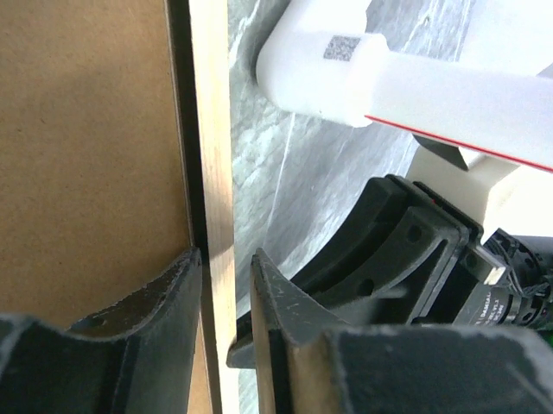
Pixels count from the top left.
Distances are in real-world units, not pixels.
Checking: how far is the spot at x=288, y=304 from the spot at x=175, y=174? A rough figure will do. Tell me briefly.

Best guess: 62 mm.

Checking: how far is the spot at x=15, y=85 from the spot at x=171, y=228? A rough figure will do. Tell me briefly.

Best guess: 67 mm.

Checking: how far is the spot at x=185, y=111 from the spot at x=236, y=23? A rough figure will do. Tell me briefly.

Best guess: 47 mm.

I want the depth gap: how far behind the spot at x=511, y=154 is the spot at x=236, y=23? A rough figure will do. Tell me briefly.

Just about 22 mm.

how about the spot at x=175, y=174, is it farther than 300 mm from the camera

no

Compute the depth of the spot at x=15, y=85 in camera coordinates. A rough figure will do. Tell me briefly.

Approximately 77 mm.

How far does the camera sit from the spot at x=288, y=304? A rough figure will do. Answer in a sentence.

That's 88 mm.

